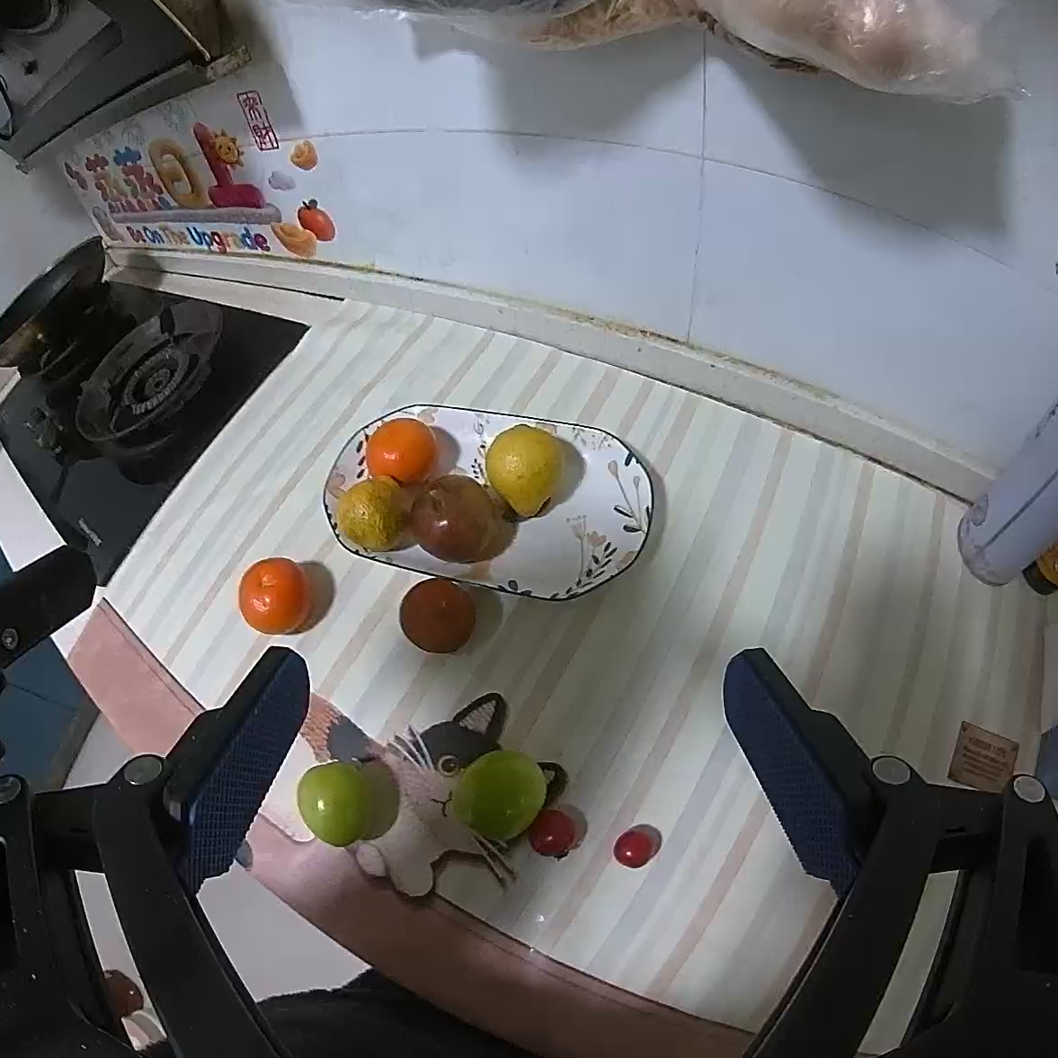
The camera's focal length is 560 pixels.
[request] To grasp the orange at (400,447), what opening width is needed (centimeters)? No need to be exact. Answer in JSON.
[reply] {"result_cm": 6}
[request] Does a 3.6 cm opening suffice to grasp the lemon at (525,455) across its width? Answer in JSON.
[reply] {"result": false}
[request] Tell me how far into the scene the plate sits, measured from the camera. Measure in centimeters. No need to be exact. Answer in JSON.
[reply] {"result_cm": 43}
